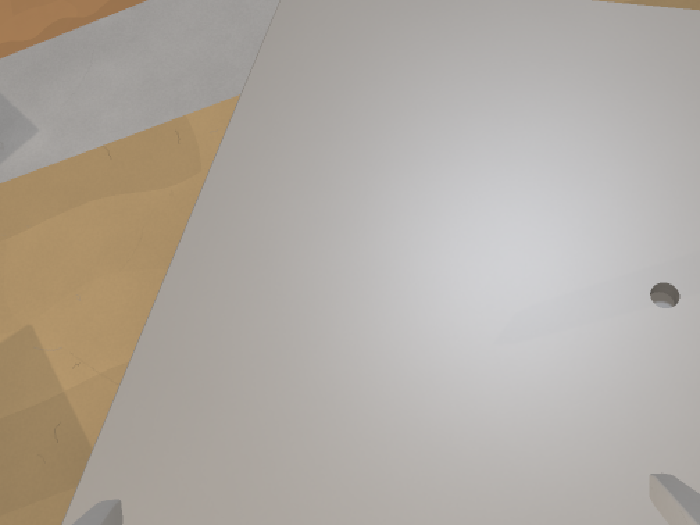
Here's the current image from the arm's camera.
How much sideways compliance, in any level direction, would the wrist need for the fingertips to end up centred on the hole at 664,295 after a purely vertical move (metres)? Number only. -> 0.06
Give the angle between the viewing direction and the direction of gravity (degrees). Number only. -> 28
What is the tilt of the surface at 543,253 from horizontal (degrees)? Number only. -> 0
